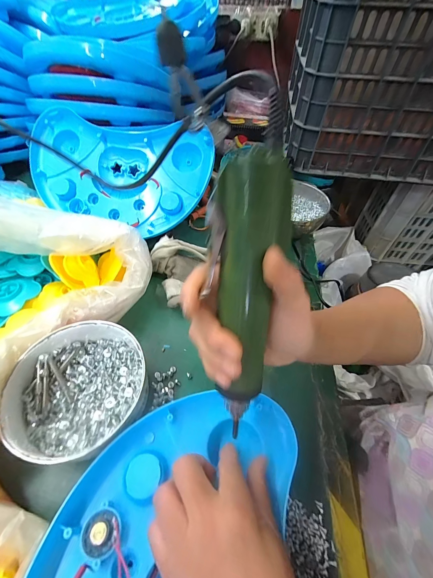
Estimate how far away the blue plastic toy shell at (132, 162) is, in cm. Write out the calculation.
Endpoints: (29, 160), (209, 183)
Real span ~ 34.0 cm
Apparent span = sqrt((209 - 29)**2 + (183 - 160)**2) = 181 px
Focal length ~ 260 px
Distance = focal length * real span / apparent span = 260 * 34.0 / 181 = 48.8 cm
